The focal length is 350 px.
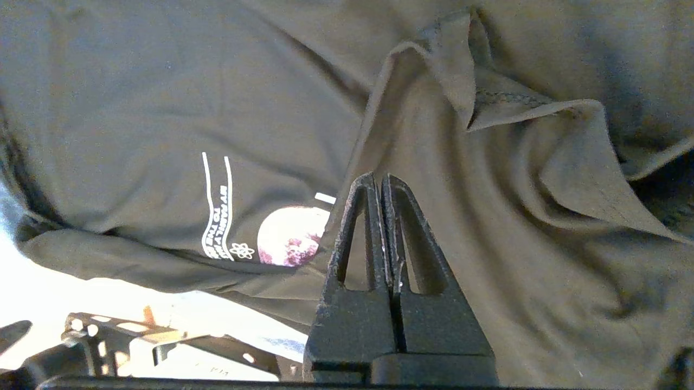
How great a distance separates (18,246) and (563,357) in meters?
0.55

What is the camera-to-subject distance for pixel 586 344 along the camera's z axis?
164mm

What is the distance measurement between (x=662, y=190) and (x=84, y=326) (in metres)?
0.74

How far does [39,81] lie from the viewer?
0.32m

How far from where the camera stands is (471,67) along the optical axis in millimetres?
143

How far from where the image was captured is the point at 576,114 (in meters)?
0.14

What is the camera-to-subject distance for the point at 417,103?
0.16 metres

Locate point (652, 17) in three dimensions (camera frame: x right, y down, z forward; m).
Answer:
(0.115, -0.068, 0.130)

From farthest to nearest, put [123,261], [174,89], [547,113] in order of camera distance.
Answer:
[123,261]
[174,89]
[547,113]

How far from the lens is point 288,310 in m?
0.28

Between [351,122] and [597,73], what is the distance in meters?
0.12

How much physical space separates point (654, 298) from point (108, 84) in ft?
1.26

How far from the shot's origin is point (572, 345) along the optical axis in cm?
16.7

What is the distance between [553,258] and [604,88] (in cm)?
7.7

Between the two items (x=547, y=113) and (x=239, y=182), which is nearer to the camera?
(x=547, y=113)

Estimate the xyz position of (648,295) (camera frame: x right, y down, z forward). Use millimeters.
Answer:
(135, 44, 154)

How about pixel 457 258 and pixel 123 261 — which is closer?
pixel 457 258

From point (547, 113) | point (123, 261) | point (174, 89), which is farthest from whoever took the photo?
point (123, 261)

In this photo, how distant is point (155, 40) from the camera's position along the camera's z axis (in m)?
0.25

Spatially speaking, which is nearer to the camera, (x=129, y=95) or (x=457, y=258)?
(x=457, y=258)

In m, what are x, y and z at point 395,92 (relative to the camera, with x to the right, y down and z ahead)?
(0.022, -0.047, 0.159)

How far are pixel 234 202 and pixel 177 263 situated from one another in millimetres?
95

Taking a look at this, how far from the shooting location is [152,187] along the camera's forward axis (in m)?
0.30
